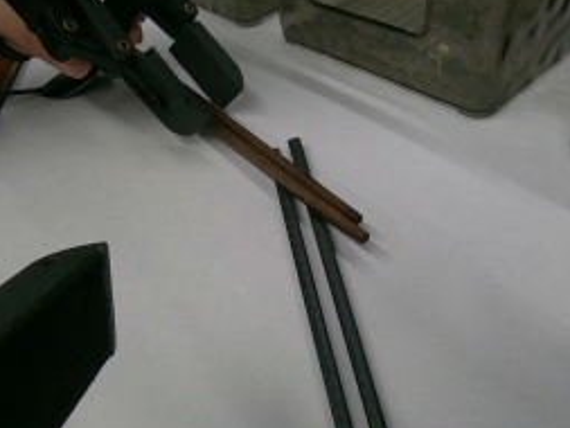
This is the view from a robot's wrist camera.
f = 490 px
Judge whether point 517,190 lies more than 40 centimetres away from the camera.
Nope

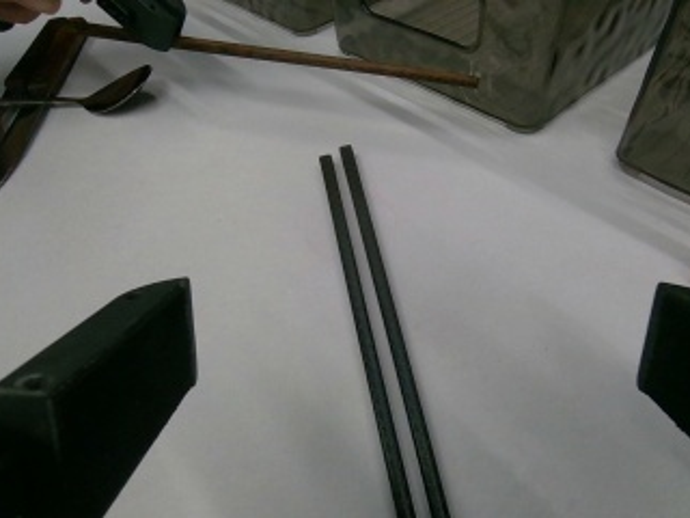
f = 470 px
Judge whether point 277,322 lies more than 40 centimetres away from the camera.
Nope

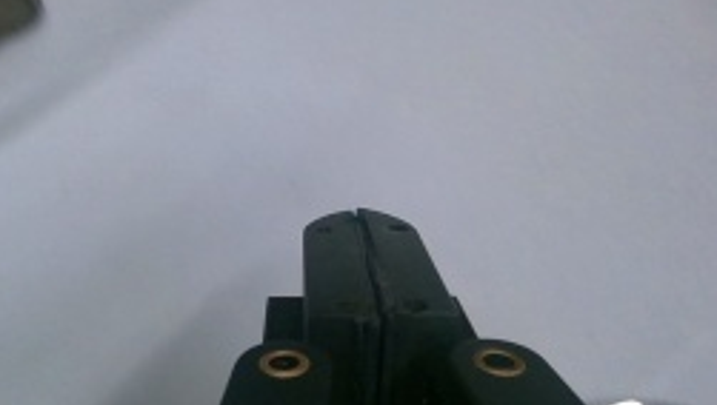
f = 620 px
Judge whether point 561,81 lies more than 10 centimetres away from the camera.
Yep

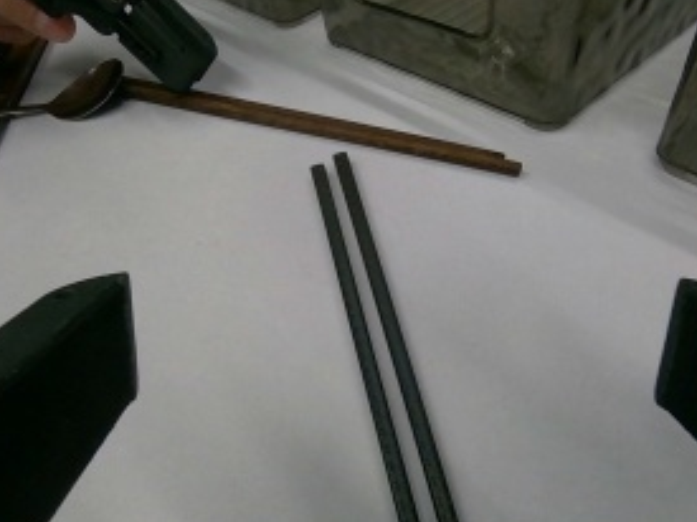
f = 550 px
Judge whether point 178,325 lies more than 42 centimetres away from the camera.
Nope

